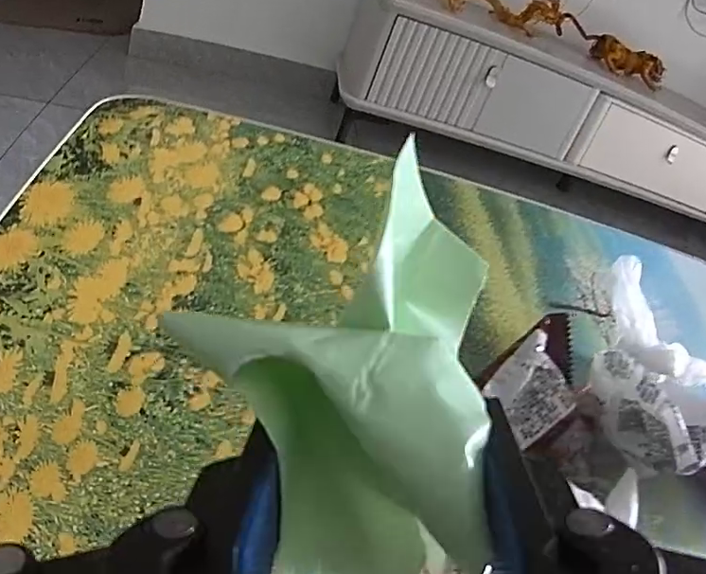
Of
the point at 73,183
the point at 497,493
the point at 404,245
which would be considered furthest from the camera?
the point at 73,183

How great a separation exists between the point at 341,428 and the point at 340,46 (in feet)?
5.199

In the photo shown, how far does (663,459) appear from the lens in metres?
0.228

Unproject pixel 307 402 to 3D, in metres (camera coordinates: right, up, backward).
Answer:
(-0.008, -0.021, -0.105)

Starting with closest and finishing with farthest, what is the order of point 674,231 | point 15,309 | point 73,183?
1. point 15,309
2. point 73,183
3. point 674,231

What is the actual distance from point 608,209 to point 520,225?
144.4 centimetres

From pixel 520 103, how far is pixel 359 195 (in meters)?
1.150

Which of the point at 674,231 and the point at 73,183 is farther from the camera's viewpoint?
the point at 674,231

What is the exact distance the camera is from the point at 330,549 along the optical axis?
0.101 metres

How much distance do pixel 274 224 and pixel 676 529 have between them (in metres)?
0.279

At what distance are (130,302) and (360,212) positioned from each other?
0.546 feet

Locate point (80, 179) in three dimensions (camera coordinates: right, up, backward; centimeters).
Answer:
(-16.1, 6.1, -31.2)

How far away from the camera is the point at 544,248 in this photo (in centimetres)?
41.0

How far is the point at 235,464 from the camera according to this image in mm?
95

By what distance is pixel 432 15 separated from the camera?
1223 mm

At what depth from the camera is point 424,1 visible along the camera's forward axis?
4.124 ft

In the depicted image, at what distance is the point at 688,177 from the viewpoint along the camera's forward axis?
1.556 m

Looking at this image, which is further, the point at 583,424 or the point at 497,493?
the point at 583,424

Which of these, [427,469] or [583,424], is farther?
[583,424]

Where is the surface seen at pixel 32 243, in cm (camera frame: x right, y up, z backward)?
(-16.3, 2.0, -26.3)

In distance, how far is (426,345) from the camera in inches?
4.23

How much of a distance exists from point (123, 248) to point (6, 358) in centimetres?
9.1

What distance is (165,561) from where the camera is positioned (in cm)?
6.9
